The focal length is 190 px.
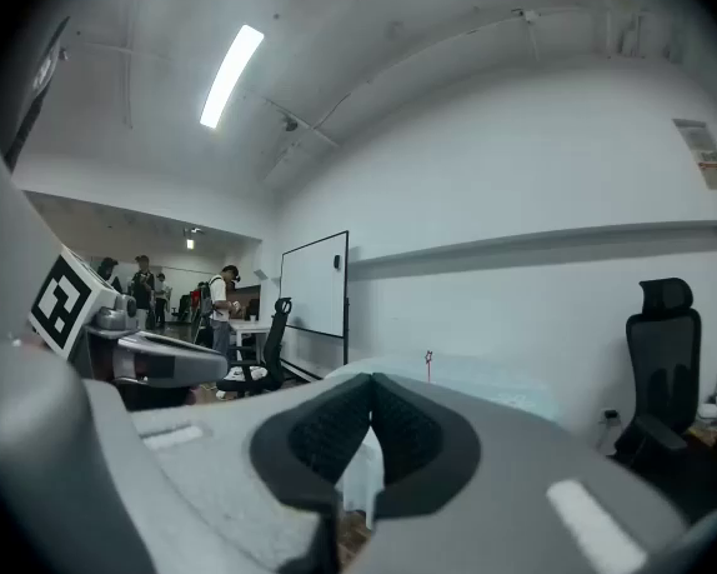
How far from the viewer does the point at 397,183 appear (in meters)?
1.43

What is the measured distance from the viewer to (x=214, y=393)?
178.1 centimetres

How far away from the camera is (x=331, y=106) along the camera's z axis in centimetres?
156.9

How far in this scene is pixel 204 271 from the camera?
542.2 cm

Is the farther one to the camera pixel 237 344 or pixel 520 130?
pixel 237 344

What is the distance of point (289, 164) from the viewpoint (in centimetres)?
252.0

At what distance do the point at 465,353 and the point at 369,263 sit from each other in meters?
1.09

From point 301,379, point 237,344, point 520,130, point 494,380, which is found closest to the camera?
point 494,380

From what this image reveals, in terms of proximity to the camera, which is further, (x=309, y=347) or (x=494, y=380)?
(x=309, y=347)

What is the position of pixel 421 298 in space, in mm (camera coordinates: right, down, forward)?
(478, 88, 1381)

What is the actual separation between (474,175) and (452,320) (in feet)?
3.29

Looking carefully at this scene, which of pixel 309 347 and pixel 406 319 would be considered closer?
pixel 406 319

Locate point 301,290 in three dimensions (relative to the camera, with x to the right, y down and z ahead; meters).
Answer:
(-0.602, 0.041, 1.966)

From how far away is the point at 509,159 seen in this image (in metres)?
0.84

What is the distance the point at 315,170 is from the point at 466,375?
292.3 cm

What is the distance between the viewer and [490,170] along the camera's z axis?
92.7 cm

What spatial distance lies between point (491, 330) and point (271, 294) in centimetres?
299.9

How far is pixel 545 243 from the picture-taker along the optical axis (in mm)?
811

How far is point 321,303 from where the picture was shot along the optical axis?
1711 mm

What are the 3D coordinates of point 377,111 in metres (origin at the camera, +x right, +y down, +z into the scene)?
(0.178, -1.910, 1.591)

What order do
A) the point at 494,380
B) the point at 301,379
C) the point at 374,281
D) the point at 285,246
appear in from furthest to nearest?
the point at 285,246 > the point at 301,379 > the point at 374,281 > the point at 494,380

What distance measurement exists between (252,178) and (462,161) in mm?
3365

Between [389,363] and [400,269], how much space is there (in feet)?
2.53
